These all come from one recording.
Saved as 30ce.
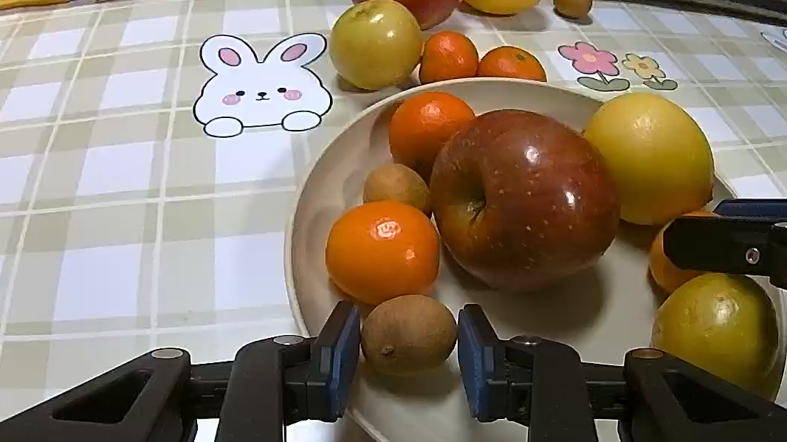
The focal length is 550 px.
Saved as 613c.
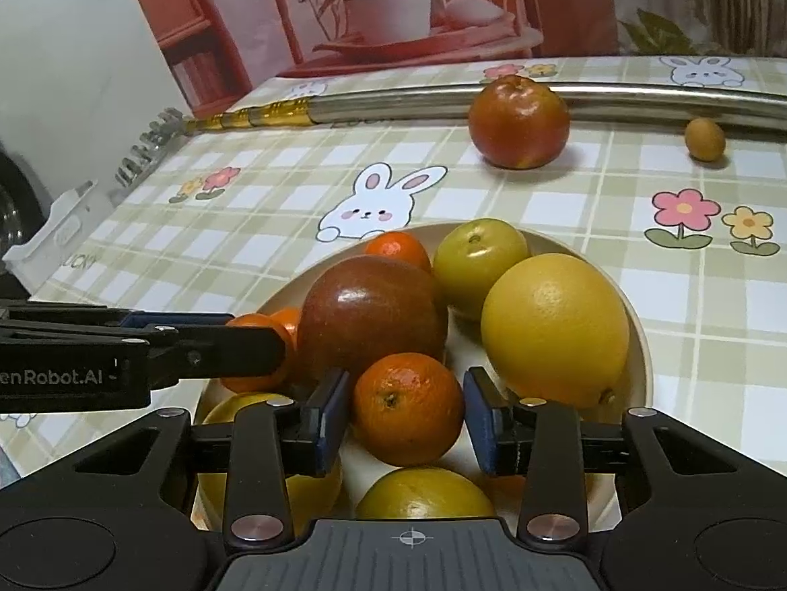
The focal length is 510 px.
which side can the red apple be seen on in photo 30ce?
right
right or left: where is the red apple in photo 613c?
right
